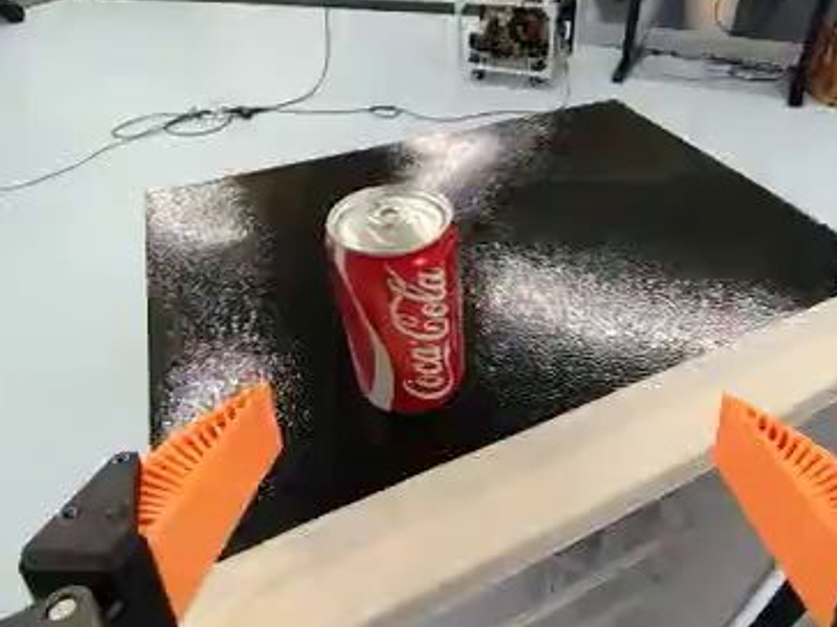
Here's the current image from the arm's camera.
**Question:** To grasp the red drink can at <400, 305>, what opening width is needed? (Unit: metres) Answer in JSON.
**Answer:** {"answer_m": 0.055}

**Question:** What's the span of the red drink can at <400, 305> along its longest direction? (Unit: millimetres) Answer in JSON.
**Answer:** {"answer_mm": 114}

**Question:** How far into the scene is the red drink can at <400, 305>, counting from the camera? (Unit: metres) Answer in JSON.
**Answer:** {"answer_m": 0.235}

